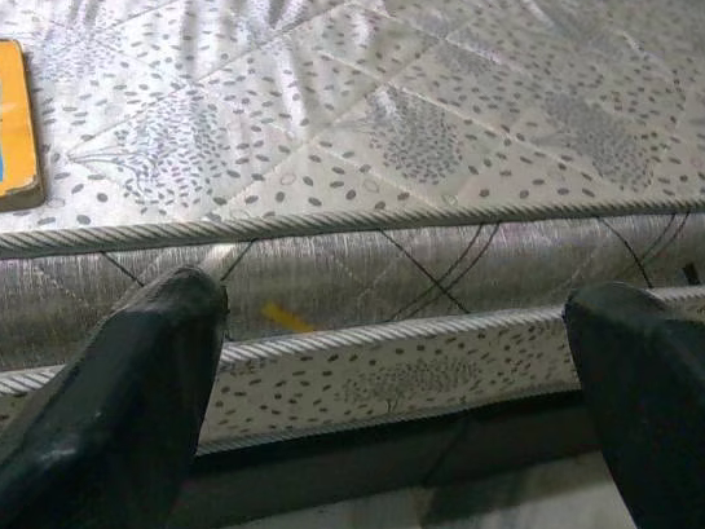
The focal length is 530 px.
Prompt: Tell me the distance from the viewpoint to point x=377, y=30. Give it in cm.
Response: 45.8 centimeters

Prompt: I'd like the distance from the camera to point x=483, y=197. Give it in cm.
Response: 33.3 centimeters

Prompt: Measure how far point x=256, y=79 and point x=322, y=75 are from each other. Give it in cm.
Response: 5.0 centimeters

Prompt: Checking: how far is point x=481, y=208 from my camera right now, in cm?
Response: 31.6 centimeters

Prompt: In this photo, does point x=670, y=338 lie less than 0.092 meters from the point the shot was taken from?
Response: Yes

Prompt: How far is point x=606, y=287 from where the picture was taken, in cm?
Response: 9.3 centimeters

